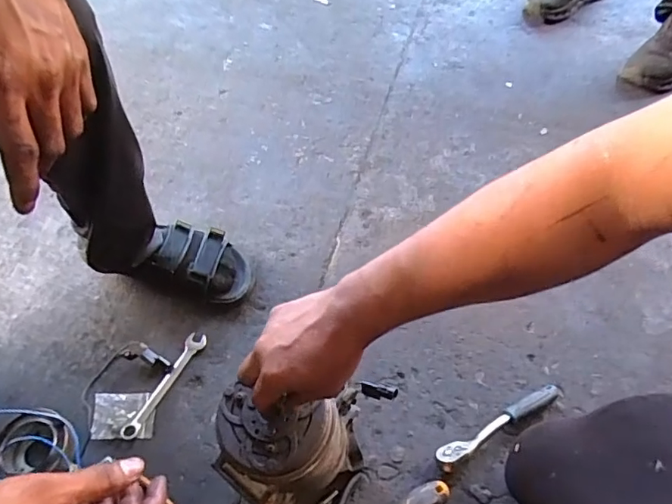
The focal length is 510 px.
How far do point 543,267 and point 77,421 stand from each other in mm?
617

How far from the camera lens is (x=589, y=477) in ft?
1.696

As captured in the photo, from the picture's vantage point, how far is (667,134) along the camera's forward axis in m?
0.295

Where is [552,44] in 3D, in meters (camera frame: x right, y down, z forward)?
(0.504, -0.485, 1.191)

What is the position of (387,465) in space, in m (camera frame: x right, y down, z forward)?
(0.069, 0.282, 0.675)

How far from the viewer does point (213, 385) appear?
0.729 meters

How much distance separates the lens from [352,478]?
0.659 metres

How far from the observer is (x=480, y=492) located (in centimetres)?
65.9

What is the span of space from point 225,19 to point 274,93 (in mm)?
321

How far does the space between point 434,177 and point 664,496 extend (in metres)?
0.629

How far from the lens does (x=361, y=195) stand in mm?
936

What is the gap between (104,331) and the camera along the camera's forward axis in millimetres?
772

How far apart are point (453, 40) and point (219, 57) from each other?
0.550 m

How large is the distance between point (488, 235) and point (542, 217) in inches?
1.54

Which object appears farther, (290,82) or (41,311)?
(290,82)

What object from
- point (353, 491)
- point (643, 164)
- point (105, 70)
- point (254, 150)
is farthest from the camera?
point (254, 150)

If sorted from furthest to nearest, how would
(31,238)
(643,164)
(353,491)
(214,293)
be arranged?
1. (31,238)
2. (214,293)
3. (353,491)
4. (643,164)

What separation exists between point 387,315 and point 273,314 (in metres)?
0.118

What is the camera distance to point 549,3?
1.232m

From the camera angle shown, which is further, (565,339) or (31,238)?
(31,238)

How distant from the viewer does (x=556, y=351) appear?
76.9 centimetres

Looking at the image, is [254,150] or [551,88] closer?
[254,150]

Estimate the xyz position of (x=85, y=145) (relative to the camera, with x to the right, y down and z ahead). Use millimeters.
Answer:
(-277, -118, 566)
